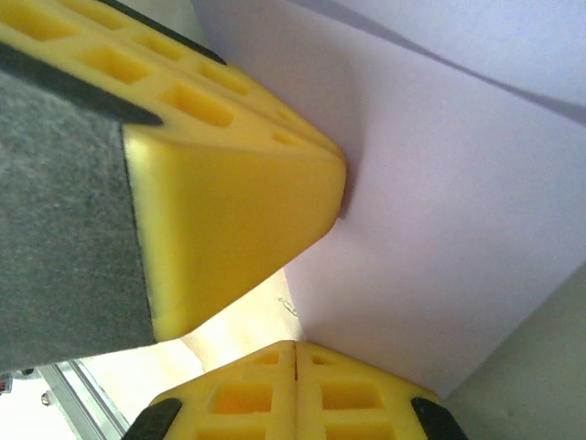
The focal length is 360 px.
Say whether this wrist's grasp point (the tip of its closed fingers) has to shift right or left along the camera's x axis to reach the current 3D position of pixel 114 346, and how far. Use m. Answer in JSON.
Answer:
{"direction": "left", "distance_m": 0.029}

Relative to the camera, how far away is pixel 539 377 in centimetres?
5.9

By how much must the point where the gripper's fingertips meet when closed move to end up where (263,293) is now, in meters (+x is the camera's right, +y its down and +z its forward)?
(-0.009, -0.016, 0.005)

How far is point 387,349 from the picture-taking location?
0.252 feet

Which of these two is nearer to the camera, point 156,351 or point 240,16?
point 240,16

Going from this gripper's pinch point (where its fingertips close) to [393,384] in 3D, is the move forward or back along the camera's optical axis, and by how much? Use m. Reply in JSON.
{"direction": "back", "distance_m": 0.025}

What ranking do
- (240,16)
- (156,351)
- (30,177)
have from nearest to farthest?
(30,177), (240,16), (156,351)

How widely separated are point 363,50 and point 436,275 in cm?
4.4

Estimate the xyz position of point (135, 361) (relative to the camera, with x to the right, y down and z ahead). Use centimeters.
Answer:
(-7.1, 6.2, 16.1)

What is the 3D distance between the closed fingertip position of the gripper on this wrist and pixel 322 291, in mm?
22

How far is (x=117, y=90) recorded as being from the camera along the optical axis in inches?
1.66

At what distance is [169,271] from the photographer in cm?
4.9

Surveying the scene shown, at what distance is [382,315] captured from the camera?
7.6cm

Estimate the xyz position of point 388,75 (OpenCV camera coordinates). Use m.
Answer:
(0.017, -0.027, 0.065)

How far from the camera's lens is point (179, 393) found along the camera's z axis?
0.066m

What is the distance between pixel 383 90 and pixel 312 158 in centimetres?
2.1

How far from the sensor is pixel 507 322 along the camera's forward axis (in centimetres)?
6.1

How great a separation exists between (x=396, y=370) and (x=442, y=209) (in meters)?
0.036

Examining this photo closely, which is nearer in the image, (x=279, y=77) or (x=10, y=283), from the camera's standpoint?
(x=10, y=283)

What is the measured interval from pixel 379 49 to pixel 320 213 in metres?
0.031

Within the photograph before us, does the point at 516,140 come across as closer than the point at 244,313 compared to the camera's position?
Yes

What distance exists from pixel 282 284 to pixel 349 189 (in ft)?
0.106

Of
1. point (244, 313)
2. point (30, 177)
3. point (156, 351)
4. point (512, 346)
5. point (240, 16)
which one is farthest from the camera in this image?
point (156, 351)

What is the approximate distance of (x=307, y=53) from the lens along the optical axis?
0.244 ft

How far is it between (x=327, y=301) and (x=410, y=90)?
0.048m

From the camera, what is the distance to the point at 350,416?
5.9 cm

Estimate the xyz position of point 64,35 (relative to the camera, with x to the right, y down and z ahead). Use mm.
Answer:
(-33, -27, 51)
